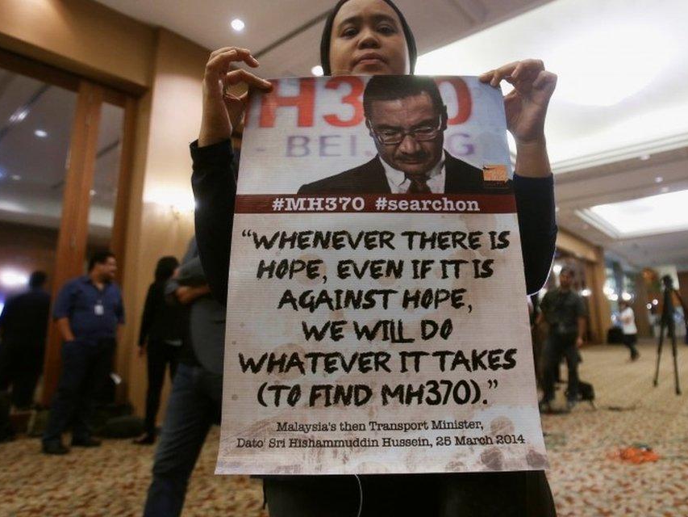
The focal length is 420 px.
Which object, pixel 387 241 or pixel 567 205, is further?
pixel 567 205

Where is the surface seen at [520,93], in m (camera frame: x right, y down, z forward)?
(0.27, -0.26, 0.64)

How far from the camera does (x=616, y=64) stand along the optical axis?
16.1 ft

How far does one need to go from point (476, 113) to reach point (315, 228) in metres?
0.29

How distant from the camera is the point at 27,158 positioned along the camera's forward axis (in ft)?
14.7

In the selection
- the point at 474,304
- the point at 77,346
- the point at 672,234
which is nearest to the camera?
the point at 474,304

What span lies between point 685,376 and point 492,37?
18.0ft

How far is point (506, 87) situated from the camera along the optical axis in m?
5.28

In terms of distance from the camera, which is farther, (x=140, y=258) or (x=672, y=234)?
(x=672, y=234)

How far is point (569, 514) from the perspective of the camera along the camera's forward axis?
1.72 metres

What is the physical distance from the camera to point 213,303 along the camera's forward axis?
119 centimetres

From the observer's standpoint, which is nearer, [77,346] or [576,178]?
[77,346]

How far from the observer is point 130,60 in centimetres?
421

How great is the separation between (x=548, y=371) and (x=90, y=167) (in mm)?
4752

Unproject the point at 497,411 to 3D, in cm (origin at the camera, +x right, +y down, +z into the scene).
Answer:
(19, 18, 50)

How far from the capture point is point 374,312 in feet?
1.77

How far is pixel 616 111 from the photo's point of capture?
19.5 ft

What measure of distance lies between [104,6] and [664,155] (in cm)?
786

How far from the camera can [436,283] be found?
55cm

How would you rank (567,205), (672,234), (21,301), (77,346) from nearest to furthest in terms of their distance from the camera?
(77,346)
(21,301)
(567,205)
(672,234)

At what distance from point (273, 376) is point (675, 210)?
13599 mm

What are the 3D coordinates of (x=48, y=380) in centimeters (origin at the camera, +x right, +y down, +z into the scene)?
(-249, 103, 366)

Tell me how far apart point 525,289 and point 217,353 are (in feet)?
2.83
